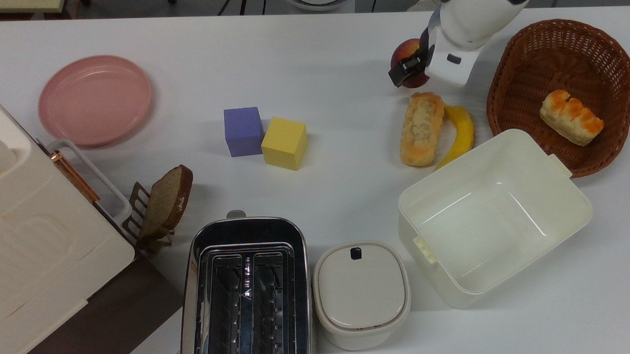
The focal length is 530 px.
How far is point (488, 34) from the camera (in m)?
0.73
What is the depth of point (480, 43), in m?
0.77
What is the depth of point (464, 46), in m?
0.78
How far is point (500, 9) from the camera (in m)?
0.68
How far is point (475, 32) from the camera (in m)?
0.73
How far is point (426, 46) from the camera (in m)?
0.84
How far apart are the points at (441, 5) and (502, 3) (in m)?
0.13
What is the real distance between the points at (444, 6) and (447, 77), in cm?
9.9
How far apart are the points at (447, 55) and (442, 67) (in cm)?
1.9
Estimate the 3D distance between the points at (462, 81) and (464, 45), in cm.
5.2
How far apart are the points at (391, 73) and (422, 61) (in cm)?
6.8
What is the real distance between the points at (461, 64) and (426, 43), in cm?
8.3
